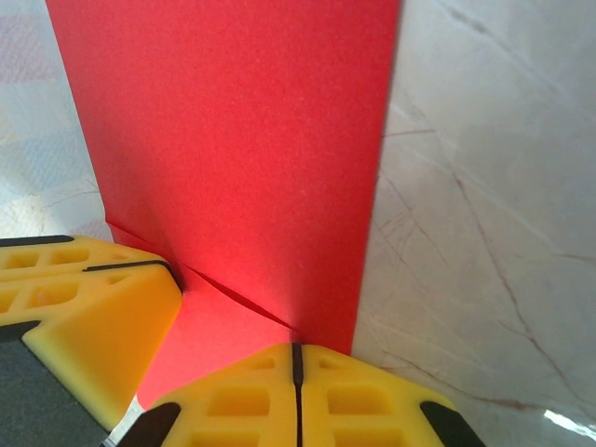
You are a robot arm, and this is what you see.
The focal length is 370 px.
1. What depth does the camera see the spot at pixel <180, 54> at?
7.4 centimeters
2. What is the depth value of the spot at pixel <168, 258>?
11.2 centimeters
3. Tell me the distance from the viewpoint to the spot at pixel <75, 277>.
9.6 centimeters
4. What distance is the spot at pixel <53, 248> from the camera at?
11.4 centimeters
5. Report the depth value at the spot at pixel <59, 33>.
9.6 centimeters
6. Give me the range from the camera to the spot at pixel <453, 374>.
6.8 centimeters
